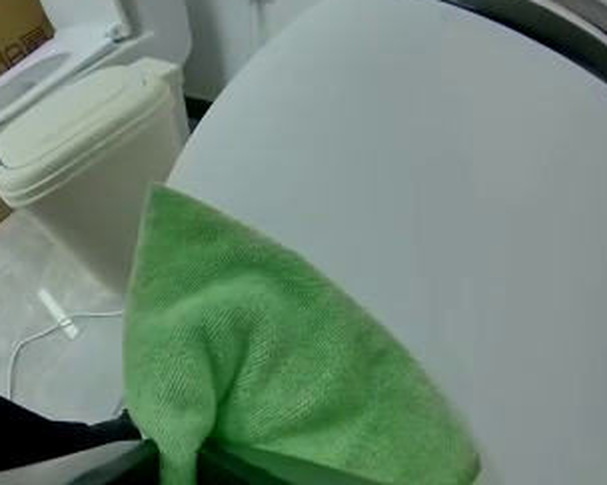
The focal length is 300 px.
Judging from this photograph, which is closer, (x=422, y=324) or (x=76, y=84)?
(x=422, y=324)

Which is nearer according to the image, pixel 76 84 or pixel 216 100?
pixel 216 100

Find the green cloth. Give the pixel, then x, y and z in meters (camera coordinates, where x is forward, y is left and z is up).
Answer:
(266, 358), at (0.104, 0.012, -0.041)

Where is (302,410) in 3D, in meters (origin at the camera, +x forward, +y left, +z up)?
(0.103, -0.003, -0.061)

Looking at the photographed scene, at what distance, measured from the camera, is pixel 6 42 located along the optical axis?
52.2cm

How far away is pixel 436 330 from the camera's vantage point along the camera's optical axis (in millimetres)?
129

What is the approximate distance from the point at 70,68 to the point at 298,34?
0.475 m

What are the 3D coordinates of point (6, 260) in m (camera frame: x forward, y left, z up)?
(0.605, 0.855, -0.015)

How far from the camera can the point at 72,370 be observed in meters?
0.467

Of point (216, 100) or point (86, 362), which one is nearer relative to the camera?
point (216, 100)

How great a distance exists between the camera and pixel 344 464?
0.102m

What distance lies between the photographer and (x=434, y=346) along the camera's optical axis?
125 mm

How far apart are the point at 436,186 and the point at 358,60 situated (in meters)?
0.121

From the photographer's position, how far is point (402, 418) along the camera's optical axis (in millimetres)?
113

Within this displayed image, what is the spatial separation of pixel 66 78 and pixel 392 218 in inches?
24.07

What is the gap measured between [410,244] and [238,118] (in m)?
0.127

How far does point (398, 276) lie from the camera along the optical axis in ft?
0.457

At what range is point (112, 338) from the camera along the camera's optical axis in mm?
525

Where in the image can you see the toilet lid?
(506, 218)
